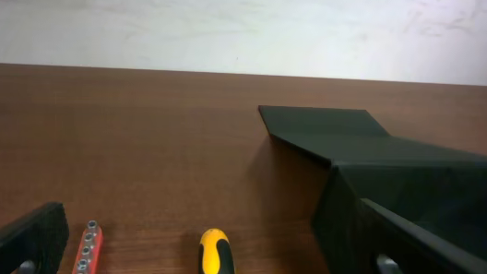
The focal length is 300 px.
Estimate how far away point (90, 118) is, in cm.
44.5
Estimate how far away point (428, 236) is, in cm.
6.7
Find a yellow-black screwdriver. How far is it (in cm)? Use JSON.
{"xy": [216, 261], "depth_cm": 23.4}
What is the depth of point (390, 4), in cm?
60.7
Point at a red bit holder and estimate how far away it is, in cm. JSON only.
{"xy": [91, 243], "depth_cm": 25.3}
